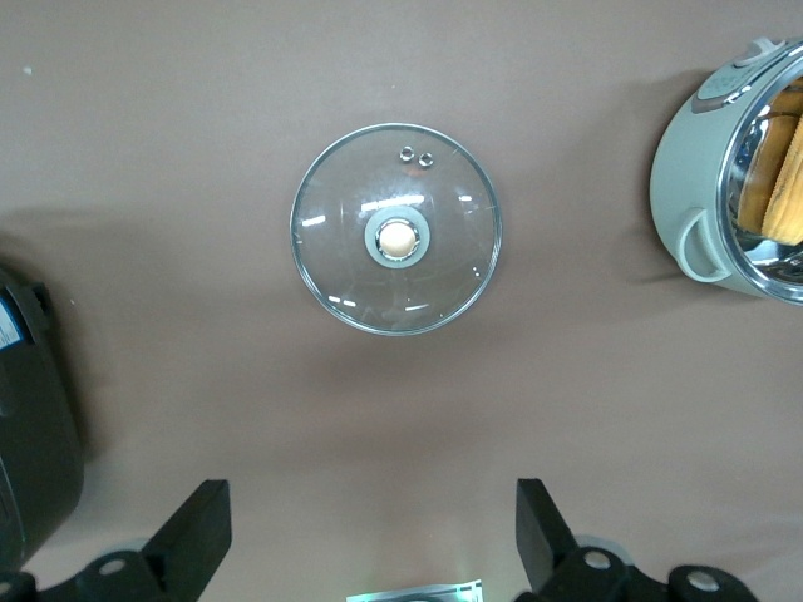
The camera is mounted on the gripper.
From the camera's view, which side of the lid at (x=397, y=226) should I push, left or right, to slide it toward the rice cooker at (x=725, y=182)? left
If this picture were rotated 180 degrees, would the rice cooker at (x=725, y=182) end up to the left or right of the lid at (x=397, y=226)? left
